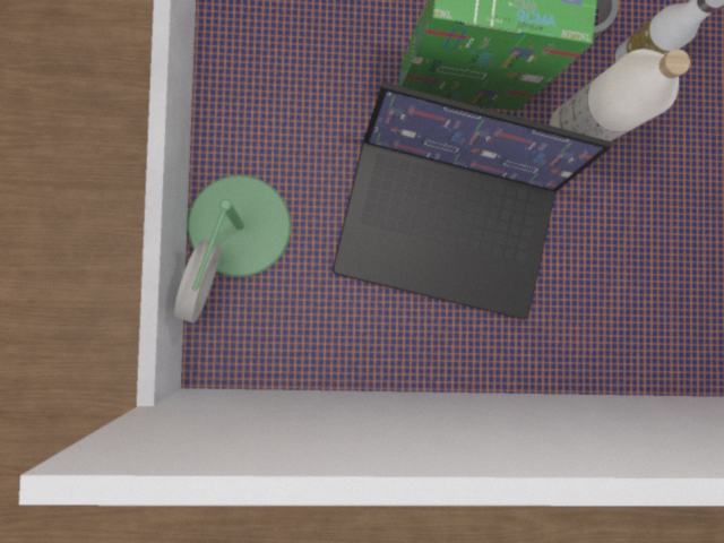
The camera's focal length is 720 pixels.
**Question:** Relative to the camera, is the box seen at (494, 48) farther off than the laptop seen at (456, 199)? Reply YES or NO.
**Answer:** NO

**Question:** What's the distance from my viewpoint to the bottle seen at (625, 95) in cm?
**Answer:** 91.0

**Question:** Which one's nearer, the point at (556, 540) or the point at (527, 290)?
**Answer:** point at (527, 290)

**Question:** How far does the camera sit from the point at (221, 344) in cm?
**Answer:** 108.6

